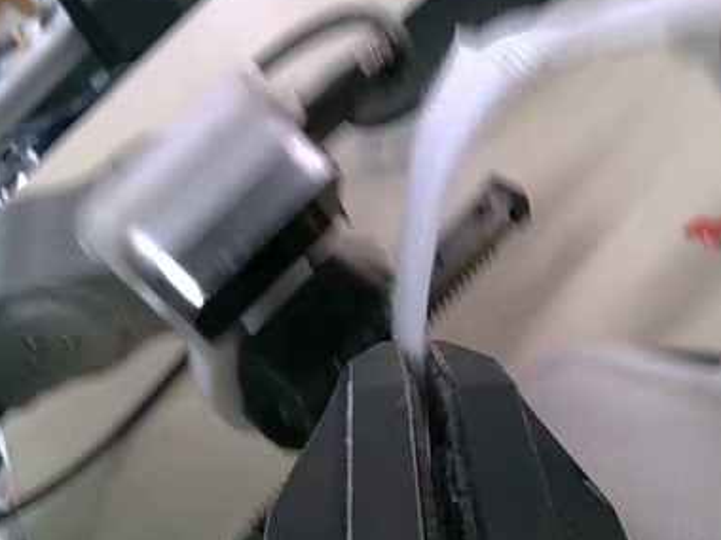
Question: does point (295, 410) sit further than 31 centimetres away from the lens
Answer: no

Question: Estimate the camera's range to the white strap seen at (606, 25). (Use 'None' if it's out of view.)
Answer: 8.3 centimetres

